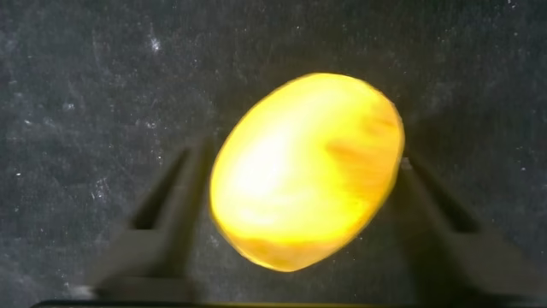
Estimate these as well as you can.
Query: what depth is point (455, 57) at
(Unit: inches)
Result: roughly 4.7 inches
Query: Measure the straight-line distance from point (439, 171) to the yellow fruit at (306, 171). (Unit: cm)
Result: roughly 9.4 centimeters
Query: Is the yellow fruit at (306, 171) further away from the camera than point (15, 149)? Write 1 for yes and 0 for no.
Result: 0
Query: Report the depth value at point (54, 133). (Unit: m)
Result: roughly 0.134 meters
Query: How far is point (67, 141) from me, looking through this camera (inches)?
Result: roughly 5.3 inches
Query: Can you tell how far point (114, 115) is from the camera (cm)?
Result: roughly 13.0 centimeters
